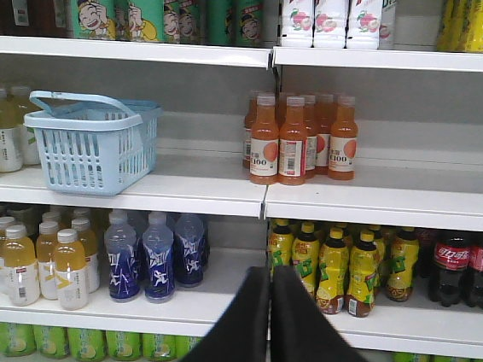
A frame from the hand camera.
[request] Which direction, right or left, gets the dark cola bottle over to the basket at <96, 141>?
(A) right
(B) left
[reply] B
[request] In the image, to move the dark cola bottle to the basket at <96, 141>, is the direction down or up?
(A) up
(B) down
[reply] A
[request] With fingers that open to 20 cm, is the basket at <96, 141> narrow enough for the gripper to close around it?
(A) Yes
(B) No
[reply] B
